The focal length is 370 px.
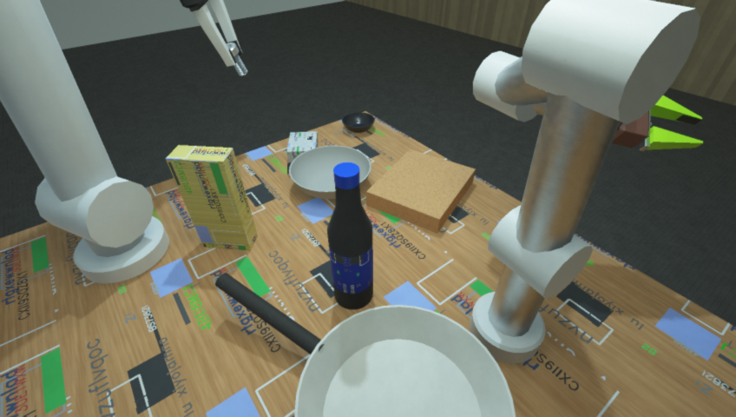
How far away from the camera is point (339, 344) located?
18.87 inches

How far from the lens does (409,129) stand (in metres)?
2.399

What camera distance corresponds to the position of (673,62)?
24.1cm

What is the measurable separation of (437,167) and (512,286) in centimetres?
38.7

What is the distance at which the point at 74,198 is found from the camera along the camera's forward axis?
0.515m

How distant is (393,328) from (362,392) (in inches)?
3.54

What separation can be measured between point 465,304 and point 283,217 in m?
0.368

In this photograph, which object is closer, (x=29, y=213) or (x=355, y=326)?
(x=355, y=326)

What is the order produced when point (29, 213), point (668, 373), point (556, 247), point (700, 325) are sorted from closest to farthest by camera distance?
point (556, 247)
point (668, 373)
point (700, 325)
point (29, 213)

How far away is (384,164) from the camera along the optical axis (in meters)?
0.843

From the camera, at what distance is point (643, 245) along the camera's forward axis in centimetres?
159.0

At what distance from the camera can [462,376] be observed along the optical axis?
46.8cm

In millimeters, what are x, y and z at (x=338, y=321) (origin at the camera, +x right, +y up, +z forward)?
(-42, -163, 535)

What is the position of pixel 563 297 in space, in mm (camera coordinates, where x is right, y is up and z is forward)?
(298, -135, 562)

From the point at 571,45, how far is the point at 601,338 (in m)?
0.434

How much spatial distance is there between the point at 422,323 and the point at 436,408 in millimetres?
102

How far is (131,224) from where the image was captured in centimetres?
57.0

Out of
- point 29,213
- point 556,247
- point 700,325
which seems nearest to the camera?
point 556,247

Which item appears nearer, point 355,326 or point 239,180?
point 355,326

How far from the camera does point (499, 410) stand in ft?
1.354

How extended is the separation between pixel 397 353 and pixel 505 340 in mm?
141

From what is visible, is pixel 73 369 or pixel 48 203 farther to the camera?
pixel 48 203

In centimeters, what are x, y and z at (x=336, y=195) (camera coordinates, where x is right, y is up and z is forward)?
(-3.8, 1.5, 43.9)
